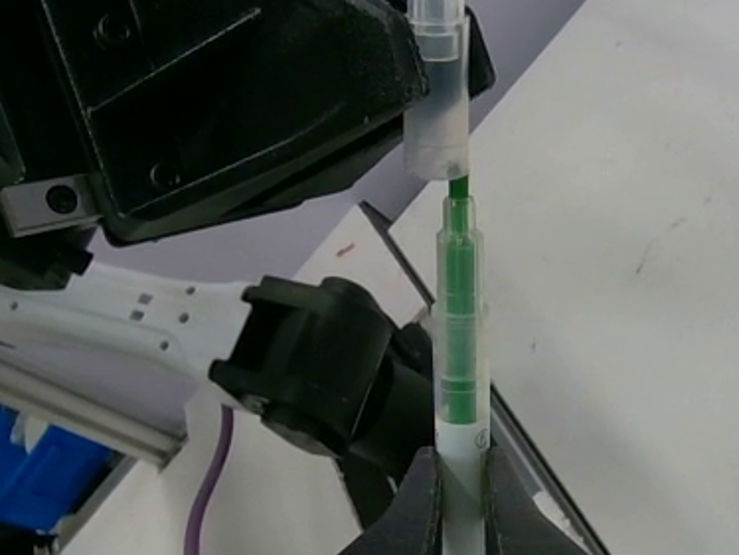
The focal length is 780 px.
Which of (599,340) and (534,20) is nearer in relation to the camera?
(599,340)

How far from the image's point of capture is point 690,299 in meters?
0.407

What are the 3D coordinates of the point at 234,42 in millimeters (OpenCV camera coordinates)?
(-22, -38, 136)

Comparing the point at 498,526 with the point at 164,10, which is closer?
the point at 498,526

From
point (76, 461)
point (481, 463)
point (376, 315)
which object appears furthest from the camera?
point (76, 461)

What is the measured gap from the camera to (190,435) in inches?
29.76

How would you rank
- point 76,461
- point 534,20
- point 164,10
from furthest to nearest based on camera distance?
point 76,461
point 534,20
point 164,10

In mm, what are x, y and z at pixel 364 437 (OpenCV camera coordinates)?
(-2, 91, 438)

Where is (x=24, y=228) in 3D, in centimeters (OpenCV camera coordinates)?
(-6.8, -0.9, 16.6)

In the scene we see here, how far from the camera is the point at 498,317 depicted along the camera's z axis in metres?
0.521

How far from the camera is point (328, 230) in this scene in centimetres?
74.7

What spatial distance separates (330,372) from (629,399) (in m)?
0.160

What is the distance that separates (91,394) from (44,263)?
1.511 feet

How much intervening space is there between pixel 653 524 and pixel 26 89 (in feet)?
1.037

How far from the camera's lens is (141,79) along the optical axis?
0.492 feet

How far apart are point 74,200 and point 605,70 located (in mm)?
489

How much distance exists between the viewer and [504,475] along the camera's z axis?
4.83 inches

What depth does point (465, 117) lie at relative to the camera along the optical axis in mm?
114

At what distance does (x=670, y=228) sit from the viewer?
0.446 metres

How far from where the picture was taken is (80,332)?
468 mm

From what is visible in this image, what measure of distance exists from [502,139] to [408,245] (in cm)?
11.6

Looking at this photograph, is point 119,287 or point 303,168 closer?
point 303,168

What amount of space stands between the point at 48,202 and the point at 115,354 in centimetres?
30.9
